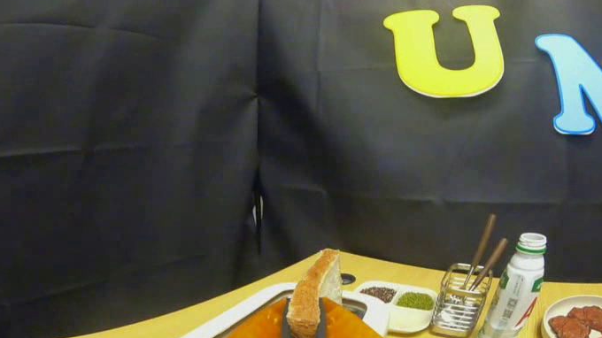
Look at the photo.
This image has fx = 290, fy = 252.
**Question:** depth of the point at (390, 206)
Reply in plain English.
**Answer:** I'd estimate 71.3 centimetres.

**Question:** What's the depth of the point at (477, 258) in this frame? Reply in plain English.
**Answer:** Around 38.5 centimetres.

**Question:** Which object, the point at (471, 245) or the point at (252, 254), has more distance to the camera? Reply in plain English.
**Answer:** The point at (252, 254) lies farther out.

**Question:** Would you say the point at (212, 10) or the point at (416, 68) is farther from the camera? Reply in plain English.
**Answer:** The point at (212, 10) is the more distant one.

